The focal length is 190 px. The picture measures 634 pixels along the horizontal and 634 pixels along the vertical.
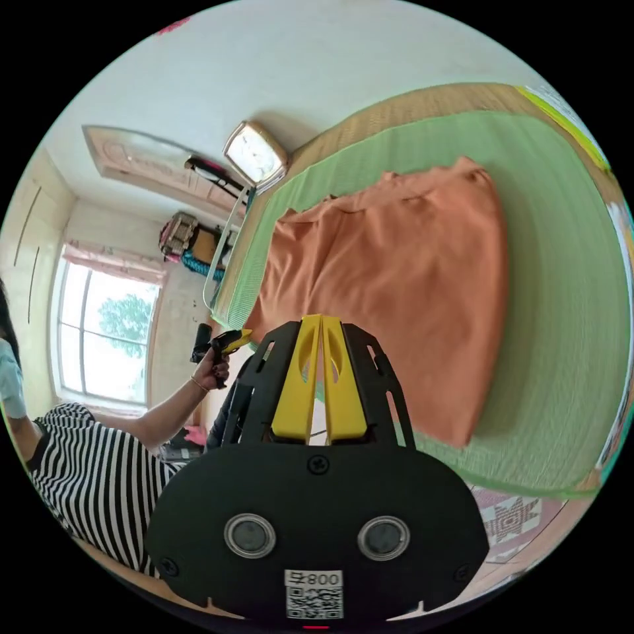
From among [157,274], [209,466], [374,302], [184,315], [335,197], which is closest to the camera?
[209,466]

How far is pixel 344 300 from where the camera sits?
293mm

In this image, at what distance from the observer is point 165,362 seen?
8.383ft

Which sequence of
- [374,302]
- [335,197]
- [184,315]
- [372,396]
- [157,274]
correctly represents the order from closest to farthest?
[372,396]
[374,302]
[335,197]
[157,274]
[184,315]

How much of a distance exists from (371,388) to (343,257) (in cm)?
29.4

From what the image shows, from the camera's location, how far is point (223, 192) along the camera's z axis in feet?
4.498

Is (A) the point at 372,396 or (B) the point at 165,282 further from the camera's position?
(B) the point at 165,282

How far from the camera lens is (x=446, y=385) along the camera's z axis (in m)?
0.187

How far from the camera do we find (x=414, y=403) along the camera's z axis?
8.30 inches

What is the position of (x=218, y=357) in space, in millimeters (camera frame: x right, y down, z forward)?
(-266, 93, 435)

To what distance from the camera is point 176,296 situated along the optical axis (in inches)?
99.24

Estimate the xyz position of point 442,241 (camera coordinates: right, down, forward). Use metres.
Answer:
(0.178, -0.117, 0.222)

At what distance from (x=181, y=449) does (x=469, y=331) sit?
447.1 centimetres

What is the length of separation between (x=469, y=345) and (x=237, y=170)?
4.555ft

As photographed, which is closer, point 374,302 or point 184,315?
point 374,302

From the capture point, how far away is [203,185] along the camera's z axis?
125.4 centimetres

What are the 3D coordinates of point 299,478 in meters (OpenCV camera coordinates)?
(-0.006, 0.044, 0.041)

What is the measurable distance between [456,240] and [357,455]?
0.940 feet

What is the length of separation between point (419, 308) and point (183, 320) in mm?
3507

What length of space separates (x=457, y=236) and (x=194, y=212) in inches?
102.25

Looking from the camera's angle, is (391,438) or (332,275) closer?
(391,438)

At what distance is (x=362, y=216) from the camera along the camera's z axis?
13.43 inches

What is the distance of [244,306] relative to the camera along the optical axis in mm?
721
